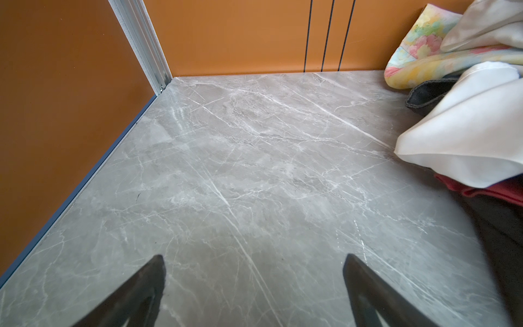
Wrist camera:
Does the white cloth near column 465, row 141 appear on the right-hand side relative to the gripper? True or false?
True
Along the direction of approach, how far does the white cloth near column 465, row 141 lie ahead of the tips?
6.6 cm from the fingertips.
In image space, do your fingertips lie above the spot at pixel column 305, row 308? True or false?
True.
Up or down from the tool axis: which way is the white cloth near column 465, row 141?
Move up.
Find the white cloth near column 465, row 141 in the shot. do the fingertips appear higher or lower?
The fingertips are lower in the shot.
